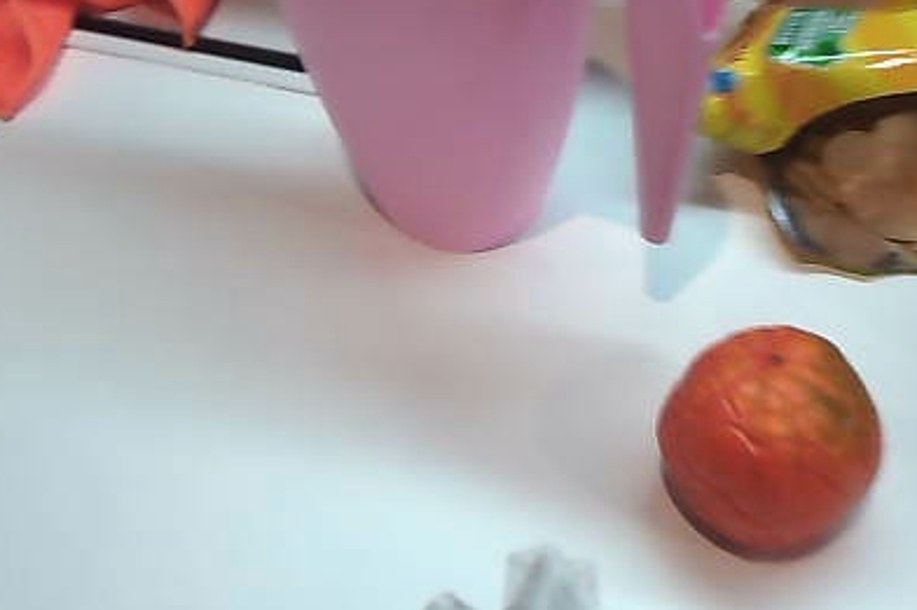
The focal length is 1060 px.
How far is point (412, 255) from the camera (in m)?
0.475
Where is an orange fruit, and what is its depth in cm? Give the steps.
Pixel: (770, 442)
Edge pixels: (699, 527), (838, 353)
Span in the image = √((838 - 699)² + (527 - 353)²) = 223 px
Physical span ≈ 7.6 cm
Depth = focal length · physical span / span in the image = 1060 · 7.6 / 223 = 36.1 cm
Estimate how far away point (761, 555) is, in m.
0.372
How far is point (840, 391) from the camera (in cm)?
34.0
